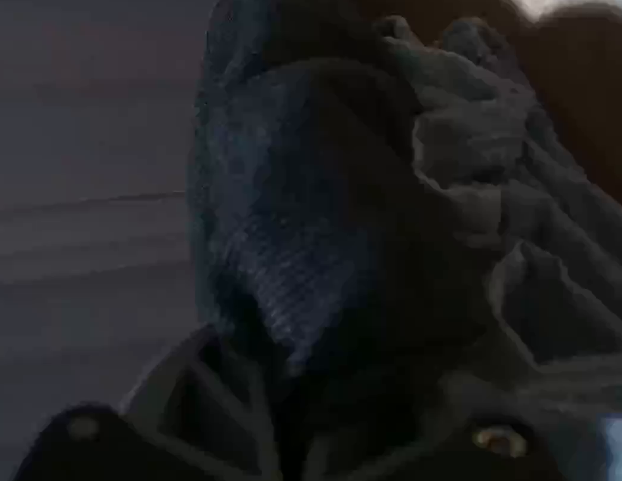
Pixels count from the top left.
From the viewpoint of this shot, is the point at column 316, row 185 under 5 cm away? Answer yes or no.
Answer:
No.
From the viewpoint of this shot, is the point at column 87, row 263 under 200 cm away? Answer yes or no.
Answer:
Yes.
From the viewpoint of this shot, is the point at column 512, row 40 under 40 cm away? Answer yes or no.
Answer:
Yes.
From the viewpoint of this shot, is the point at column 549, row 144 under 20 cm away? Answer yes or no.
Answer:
Yes.
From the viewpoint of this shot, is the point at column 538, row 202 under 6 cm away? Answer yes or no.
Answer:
No.
